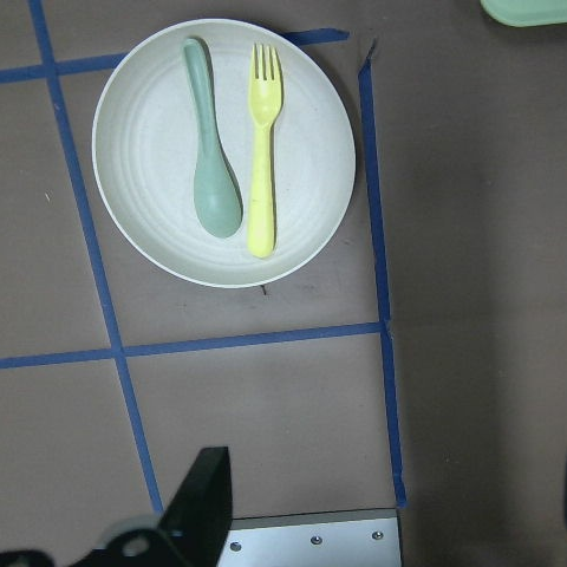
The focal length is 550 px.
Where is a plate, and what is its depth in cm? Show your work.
Location: (149, 142)
Endpoints: (92, 153), (354, 153)
Size in the image = 354 − 92 = 262 px
Actual size ≈ 20.1 cm
Depth = focal length × actual size ÷ size in the image = 550 × 20.1 ÷ 262 = 42.2 cm
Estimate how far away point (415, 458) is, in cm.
51.6
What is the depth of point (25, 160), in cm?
44.1
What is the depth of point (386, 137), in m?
0.435
